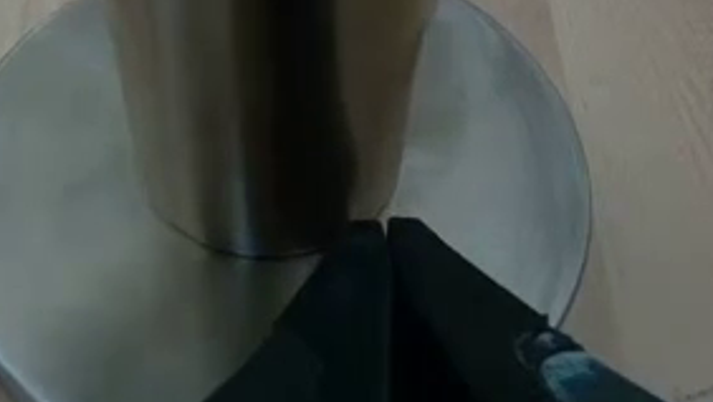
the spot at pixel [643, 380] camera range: 13 centimetres
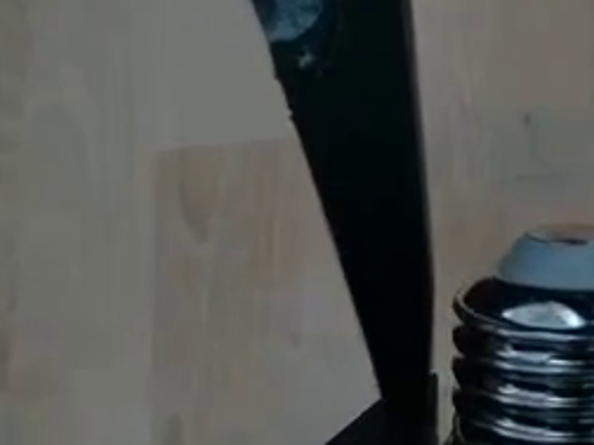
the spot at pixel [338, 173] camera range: 7 centimetres
